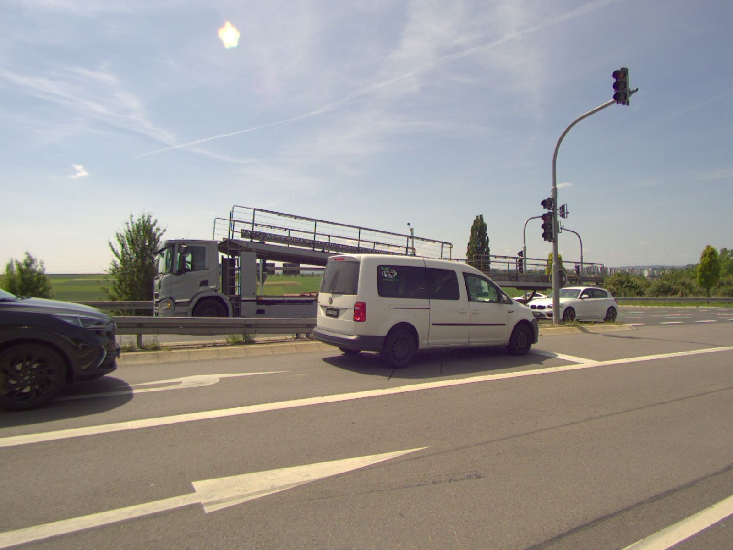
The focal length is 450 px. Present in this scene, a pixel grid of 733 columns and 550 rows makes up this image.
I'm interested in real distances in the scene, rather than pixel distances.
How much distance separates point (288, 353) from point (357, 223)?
30.0 feet

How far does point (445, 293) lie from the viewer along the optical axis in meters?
8.06

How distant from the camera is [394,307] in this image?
746cm

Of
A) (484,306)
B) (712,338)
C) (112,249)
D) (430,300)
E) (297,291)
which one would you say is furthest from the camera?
(112,249)

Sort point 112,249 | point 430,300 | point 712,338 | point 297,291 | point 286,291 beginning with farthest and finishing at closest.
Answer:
1. point 112,249
2. point 286,291
3. point 297,291
4. point 712,338
5. point 430,300

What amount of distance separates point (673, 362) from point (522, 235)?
20.1 metres

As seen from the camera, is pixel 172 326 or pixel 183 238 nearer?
pixel 172 326

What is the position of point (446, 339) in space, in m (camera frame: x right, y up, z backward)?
(1.42, -1.11, -8.06)

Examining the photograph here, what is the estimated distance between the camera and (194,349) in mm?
7890

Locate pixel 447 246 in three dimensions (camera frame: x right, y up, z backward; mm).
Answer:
(3379, 1159, -18980)

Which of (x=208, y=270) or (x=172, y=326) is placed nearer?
(x=172, y=326)

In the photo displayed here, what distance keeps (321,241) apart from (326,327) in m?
8.45

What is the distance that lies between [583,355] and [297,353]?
547cm

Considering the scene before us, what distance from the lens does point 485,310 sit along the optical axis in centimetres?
856

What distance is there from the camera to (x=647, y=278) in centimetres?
6044

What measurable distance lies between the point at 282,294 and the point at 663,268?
60.0 m

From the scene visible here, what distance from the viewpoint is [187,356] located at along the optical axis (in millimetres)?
7706

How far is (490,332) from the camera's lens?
343 inches

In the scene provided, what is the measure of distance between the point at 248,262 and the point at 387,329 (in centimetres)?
1069

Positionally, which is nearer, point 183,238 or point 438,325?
point 438,325

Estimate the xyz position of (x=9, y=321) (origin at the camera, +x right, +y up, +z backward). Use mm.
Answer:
(-3778, -475, -4648)

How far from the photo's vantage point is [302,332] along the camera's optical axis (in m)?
9.87

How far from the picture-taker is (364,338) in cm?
717
